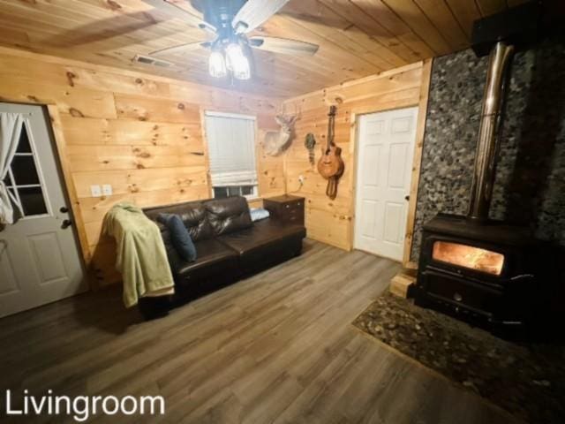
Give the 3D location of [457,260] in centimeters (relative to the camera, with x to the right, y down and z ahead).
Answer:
(155, 43, 204)

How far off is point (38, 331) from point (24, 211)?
1150mm

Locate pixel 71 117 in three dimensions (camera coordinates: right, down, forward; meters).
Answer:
(-2.16, -0.97, 2.36)

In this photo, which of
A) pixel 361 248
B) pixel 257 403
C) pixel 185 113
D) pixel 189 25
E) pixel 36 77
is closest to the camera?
pixel 257 403

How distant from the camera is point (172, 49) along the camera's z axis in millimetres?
1597

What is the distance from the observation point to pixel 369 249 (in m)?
3.54

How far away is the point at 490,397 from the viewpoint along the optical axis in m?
1.42

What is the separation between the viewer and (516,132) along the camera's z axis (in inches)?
80.9

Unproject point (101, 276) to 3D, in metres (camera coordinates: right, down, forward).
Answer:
(-2.12, 0.76, 2.70)

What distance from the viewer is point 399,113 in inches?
114

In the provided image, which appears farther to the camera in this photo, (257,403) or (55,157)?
(55,157)

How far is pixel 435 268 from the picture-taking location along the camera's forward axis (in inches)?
83.4

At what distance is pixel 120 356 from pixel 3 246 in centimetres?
166

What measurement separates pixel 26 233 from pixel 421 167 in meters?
4.24

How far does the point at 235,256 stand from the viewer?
8.39 feet

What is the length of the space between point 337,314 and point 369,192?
1.89 metres

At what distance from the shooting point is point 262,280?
111 inches

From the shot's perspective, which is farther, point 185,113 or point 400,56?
point 185,113

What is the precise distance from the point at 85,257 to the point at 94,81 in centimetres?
190

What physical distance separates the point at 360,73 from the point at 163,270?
3.14m

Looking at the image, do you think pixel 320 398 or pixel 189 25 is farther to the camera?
pixel 189 25

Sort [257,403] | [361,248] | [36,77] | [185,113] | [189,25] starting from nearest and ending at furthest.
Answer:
1. [257,403]
2. [189,25]
3. [36,77]
4. [185,113]
5. [361,248]

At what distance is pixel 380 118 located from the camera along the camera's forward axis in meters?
3.09
